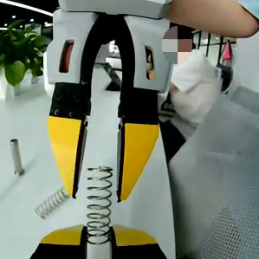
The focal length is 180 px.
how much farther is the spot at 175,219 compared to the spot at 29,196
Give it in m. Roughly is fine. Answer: The spot at 175,219 is farther by 0.03 meters.
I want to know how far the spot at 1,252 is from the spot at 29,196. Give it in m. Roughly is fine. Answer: My estimate is 0.09 meters.
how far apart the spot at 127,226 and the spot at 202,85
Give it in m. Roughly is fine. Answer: approx 0.84 meters
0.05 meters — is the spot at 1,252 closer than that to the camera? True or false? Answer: False
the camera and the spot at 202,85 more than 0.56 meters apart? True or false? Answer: True
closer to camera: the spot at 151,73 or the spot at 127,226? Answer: Going with the spot at 151,73.
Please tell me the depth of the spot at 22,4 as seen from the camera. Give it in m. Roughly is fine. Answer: 3.91 meters or so.
